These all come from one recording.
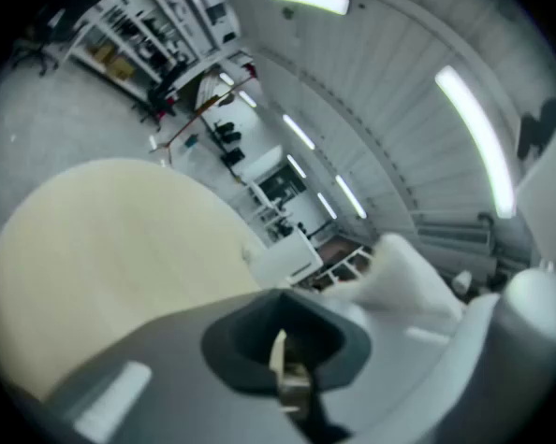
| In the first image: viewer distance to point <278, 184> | 4.82 metres |
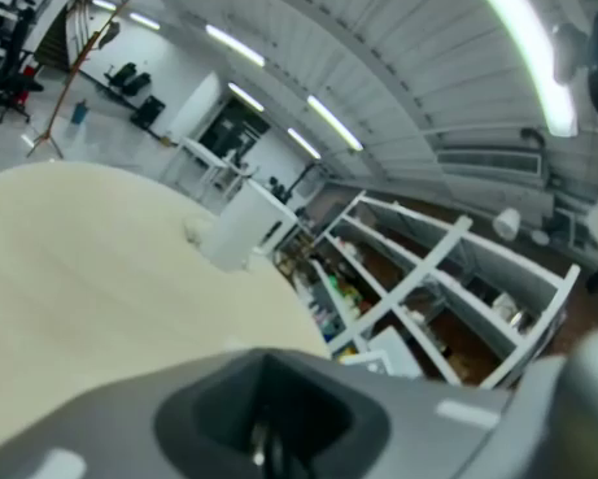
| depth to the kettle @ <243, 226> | 0.51 metres |
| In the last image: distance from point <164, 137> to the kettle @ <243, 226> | 5.21 metres |
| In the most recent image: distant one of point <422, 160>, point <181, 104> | point <181, 104> |
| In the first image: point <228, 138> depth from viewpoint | 4.40 metres |
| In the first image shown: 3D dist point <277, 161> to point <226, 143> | 1.96 metres |
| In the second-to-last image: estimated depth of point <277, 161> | 4.75 metres |
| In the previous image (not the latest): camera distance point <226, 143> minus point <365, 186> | 1.44 metres |
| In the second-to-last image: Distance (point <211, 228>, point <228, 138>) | 5.16 metres |
